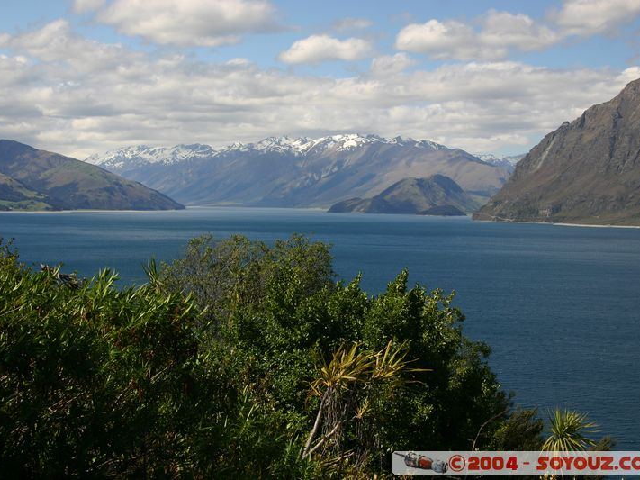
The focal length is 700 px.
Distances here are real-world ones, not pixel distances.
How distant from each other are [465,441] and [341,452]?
14.9 metres

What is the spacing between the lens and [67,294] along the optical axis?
85.2 feet

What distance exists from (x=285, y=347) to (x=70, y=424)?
797 inches

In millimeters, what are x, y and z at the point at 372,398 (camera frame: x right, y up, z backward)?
(2198, -6679, -29354)

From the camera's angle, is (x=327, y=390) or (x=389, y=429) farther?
(x=389, y=429)

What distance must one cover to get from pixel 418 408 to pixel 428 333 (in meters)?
5.44

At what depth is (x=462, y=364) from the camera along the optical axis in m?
58.4

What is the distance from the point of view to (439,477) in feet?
110

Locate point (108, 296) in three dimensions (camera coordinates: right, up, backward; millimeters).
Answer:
(-6380, -1713, -20876)

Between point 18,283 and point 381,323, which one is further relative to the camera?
point 381,323

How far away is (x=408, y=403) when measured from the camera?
34.0 meters

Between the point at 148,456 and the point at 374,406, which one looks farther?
the point at 374,406

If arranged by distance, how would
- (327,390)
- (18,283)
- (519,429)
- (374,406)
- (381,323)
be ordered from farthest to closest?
(519,429) → (381,323) → (374,406) → (327,390) → (18,283)

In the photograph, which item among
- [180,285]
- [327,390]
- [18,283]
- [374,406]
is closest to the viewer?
[18,283]

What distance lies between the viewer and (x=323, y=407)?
2546cm

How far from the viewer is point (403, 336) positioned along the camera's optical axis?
3630 centimetres

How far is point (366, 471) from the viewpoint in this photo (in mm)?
28177

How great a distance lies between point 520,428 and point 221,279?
29.4 m

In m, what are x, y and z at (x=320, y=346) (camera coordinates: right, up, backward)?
(0.05, -5.67, -37.13)

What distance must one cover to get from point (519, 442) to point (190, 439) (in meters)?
36.8

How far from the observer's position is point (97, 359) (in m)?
18.8

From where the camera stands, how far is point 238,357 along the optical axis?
116 feet

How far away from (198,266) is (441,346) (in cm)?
3451
